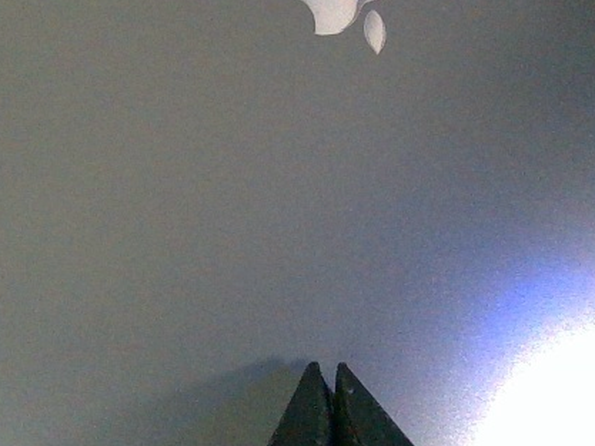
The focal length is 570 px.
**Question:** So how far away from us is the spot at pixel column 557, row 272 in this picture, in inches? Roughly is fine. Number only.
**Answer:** 4

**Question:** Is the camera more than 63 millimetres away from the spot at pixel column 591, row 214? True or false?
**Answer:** true

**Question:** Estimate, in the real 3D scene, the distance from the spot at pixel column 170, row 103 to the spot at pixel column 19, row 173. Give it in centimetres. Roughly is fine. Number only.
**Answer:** 3

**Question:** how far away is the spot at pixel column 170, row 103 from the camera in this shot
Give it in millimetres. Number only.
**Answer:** 110

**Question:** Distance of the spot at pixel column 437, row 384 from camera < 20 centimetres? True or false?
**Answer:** true

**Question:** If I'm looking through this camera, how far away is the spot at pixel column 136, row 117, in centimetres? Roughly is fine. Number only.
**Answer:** 11

